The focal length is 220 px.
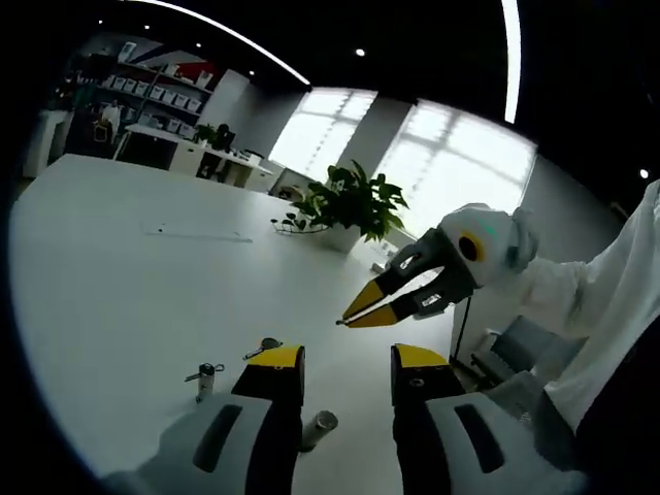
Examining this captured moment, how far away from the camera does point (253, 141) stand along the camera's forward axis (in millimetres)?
4327

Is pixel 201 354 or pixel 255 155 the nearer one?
pixel 201 354

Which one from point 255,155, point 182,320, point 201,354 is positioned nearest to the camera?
point 201,354

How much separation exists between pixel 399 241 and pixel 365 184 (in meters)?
1.722

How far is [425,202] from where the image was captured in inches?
93.82

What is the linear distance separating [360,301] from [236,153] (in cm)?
380.8

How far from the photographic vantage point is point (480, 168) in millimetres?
2053

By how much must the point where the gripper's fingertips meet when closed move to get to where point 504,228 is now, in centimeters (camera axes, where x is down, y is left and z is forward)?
(-7.8, -13.0, 2.9)

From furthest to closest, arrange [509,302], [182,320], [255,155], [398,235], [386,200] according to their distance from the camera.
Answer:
[255,155] → [398,235] → [509,302] → [386,200] → [182,320]

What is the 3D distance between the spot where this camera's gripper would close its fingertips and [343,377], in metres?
0.204

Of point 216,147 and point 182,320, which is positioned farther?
point 216,147

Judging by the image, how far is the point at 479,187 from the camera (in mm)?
2067

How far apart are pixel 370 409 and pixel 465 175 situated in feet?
8.511

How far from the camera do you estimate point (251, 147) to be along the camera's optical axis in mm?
4342

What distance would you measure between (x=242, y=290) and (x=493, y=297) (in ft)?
7.792

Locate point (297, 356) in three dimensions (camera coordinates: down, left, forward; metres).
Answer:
(0.049, 0.022, 0.092)

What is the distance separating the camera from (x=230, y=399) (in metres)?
0.056

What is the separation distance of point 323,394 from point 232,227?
1.636 ft

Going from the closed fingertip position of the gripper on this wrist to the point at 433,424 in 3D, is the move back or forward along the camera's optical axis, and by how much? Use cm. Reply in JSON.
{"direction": "back", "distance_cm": 6.8}

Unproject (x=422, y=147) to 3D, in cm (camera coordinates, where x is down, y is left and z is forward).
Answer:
(-130.9, -98.7, 240.9)

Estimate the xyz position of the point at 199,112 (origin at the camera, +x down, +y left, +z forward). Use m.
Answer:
(-3.092, 3.220, 3.314)

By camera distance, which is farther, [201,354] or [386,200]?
[386,200]

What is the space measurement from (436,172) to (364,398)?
2.592m

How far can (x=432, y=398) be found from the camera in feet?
0.200

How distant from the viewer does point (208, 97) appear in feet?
10.777

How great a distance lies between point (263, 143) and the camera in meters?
4.114

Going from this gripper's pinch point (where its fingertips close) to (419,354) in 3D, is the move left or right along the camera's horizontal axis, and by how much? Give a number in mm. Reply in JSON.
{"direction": "right", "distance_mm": 33}
